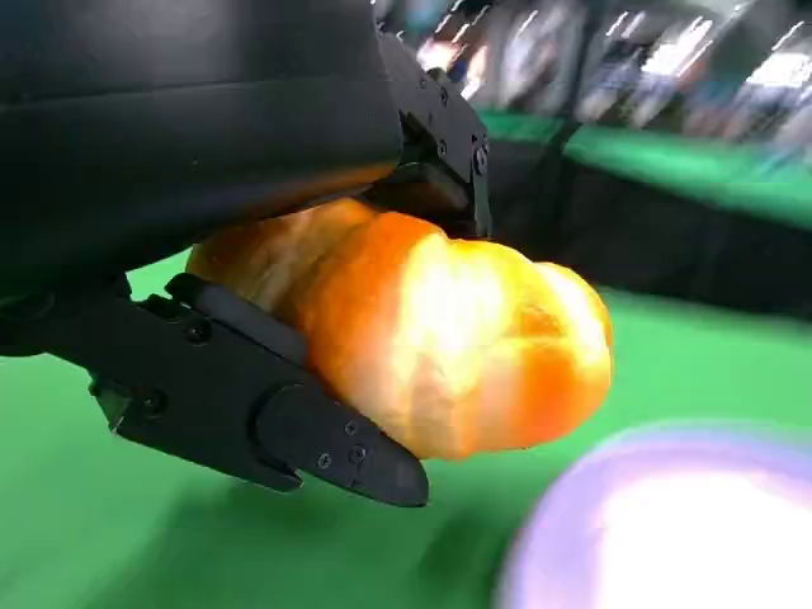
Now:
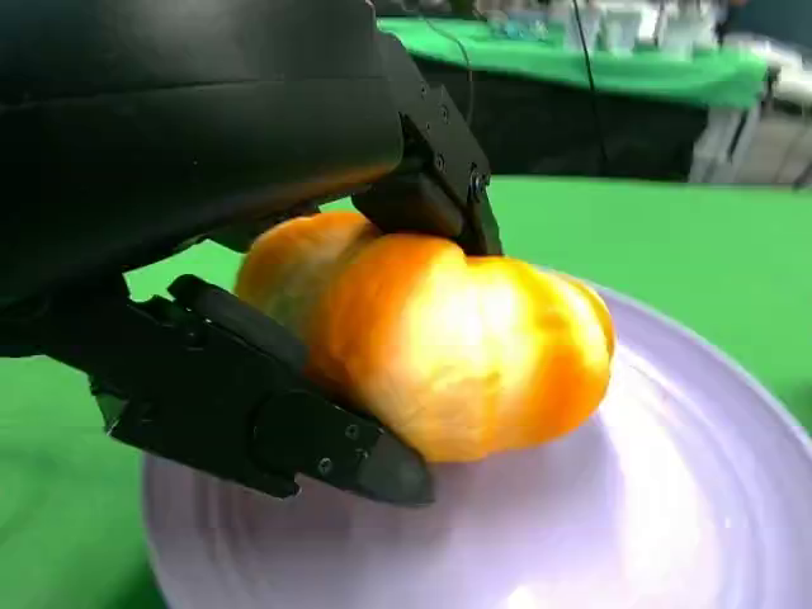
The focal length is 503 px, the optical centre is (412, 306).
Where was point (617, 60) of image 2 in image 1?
out of view
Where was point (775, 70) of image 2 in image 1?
out of view
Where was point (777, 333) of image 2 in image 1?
out of view
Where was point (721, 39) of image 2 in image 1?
out of view
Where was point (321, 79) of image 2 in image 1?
on the gripper
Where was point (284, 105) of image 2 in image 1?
on the gripper
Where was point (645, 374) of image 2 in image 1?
out of view
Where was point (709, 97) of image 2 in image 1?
out of view
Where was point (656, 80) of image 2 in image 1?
out of view
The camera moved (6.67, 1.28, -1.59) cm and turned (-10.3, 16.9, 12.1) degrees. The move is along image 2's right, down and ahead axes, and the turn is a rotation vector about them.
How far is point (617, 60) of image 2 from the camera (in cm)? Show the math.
In image 1: out of view, so can't triangulate
Depth by eye ≈ 74.8 cm
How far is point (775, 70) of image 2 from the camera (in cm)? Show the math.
In image 1: out of view, so can't triangulate
Depth by eye ≈ 75.9 cm
